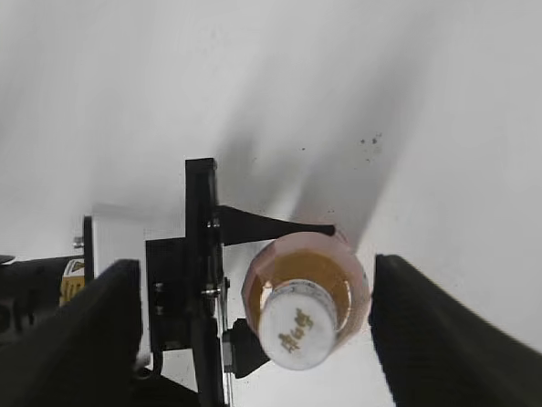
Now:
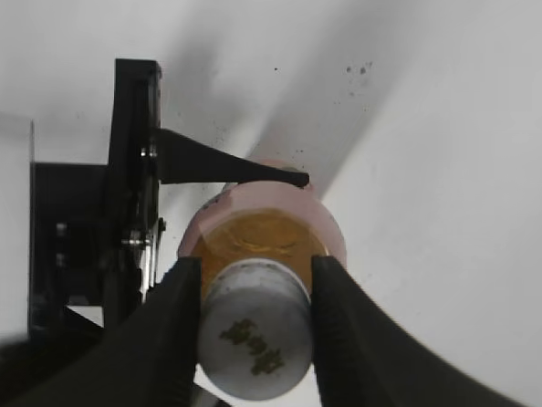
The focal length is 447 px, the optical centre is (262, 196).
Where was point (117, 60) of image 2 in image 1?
[186, 161]
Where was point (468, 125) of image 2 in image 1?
[473, 173]
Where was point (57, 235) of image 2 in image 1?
[157, 291]
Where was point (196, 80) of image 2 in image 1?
[241, 165]
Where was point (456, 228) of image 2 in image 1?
[480, 263]
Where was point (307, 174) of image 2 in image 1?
[332, 226]
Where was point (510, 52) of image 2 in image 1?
[497, 110]
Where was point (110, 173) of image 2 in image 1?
[187, 244]
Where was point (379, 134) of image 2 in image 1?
[397, 190]
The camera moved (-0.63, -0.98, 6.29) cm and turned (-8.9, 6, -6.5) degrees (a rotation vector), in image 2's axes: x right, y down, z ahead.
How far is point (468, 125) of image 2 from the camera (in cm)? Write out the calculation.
Match in image 1: (473, 173)
Lens distortion: small
Corrected for the turn = (473, 173) rotated by (8.9, -6, 6.5) degrees = (426, 126)
Parallax in x = 426 - 468 = -42 px
Pixels from centre = 426 - 262 = 164 px
Depth = (focal length * move right - pixels from centre * move ahead) / parallax = (447 * (-0.63) - 164 * 6.29) / (-42) = (-281.61 - 1031.56) / (-42) = -1313.17 / (-42) = 31.3 cm
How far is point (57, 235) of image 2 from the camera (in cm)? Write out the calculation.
Match in image 1: (157, 291)
Lens distortion: small
Corrected for the turn = (157, 291) rotated by (8.9, -6, 6.5) degrees = (102, 207)
Parallax in x = 102 - 57 = 45 px
Pixels from centre = 102 - 262 = -160 px
Depth = (focal length * move right - pixels from centre * move ahead) / parallax = (447 * (-0.63) - (-160) * 6.29) / 45 = (-281.61 - (-1006.4)) / 45 = 724.79 / 45 = 16.1 cm
